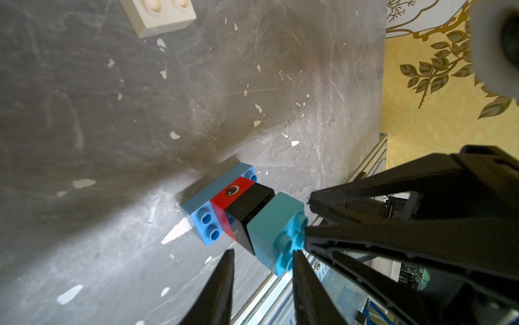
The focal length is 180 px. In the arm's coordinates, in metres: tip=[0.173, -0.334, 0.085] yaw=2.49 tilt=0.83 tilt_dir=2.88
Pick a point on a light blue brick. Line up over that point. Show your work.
Light blue brick: at (276, 227)
Spot straight below the gripper: (209, 222)
Error right in the image ≈ 0.012 m
Error up in the image ≈ 0.013 m, after correcting for the viewing angle (in raw pixels, the point is below the landing spot)
Image right, in the arm's axes = (cos(yaw), sin(yaw)) = (cos(2.49), sin(2.49)) = (-0.795, 0.606)
Image up, in the arm's axes = (-sin(yaw), cos(yaw)) = (-0.606, -0.795)
Move = error right · image right + error up · image up = 0.012 · (-0.795, 0.606) + 0.013 · (-0.606, -0.795) = (-0.017, -0.003) m
Goal = tip + move = (0.173, -0.334) + (-0.017, -0.003) = (0.156, -0.337) m
Length of the move = √((-0.017)² + (-0.003)²) = 0.017 m
Lined up to begin with (within 0.02 m)? 0.017 < 0.02, so yes
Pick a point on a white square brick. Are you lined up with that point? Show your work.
White square brick: at (155, 17)
Spot straight below the gripper: (209, 222)
Error right in the image ≈ -0.023 m
Error up in the image ≈ 0.117 m
Image right, in the arm's axes = (cos(yaw), sin(yaw)) = (cos(2.49), sin(2.49)) = (-0.795, 0.606)
Image up, in the arm's axes = (-sin(yaw), cos(yaw)) = (-0.606, -0.795)
Move = error right · image right + error up · image up = -0.023 · (-0.795, 0.606) + 0.117 · (-0.606, -0.795) = (-0.053, -0.107) m
Goal = tip + move = (0.173, -0.334) + (-0.053, -0.107) = (0.120, -0.441) m
Length of the move = √((-0.053)² + (-0.107)²) = 0.119 m
Lined up (within 0.02 m)? 0.119 ≥ 0.02, so no
